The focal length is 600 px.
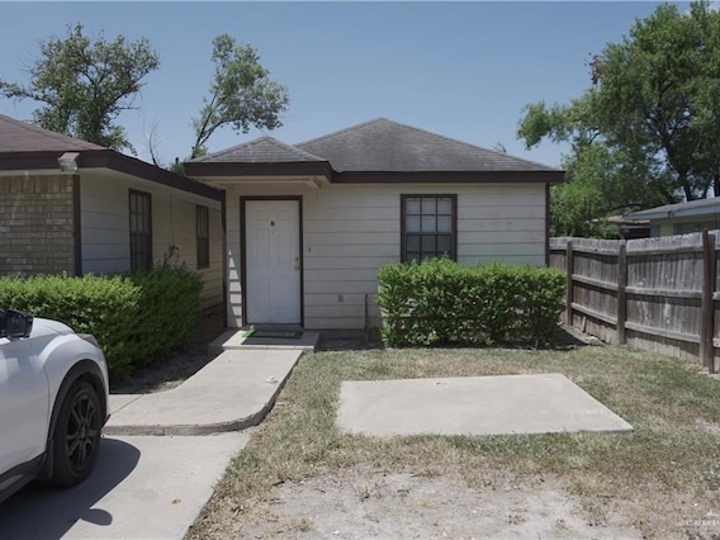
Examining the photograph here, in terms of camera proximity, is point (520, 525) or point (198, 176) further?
point (198, 176)

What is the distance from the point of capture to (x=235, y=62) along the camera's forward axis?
106 ft

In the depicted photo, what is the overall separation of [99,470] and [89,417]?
1.43ft

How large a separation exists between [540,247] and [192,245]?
731 centimetres

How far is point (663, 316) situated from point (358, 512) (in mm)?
6564

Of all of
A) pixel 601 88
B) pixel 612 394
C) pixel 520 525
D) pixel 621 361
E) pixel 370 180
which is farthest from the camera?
pixel 601 88

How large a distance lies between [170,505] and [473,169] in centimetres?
784

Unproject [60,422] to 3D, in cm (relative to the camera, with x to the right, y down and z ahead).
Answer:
(-194, 99, 386)

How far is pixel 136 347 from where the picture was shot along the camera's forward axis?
24.0 feet

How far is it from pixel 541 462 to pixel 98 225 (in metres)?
6.46

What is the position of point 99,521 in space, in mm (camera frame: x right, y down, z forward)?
(-1584, 1529, 3624)

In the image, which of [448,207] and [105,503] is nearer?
[105,503]

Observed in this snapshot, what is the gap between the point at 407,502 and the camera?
3.88m

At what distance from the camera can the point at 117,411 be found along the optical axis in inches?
228

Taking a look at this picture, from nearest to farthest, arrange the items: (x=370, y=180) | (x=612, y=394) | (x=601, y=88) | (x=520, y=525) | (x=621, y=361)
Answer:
(x=520, y=525) → (x=612, y=394) → (x=621, y=361) → (x=370, y=180) → (x=601, y=88)

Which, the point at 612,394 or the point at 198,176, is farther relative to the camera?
the point at 198,176

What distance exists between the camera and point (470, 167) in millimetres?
10313

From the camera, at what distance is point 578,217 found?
24.2 metres

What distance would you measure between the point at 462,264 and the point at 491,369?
313 centimetres

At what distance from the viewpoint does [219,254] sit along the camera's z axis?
15.3 metres

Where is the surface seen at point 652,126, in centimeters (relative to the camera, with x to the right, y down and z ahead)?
(1258, -620, 2625)

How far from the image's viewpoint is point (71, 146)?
7.26 metres

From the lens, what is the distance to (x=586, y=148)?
99.0 ft
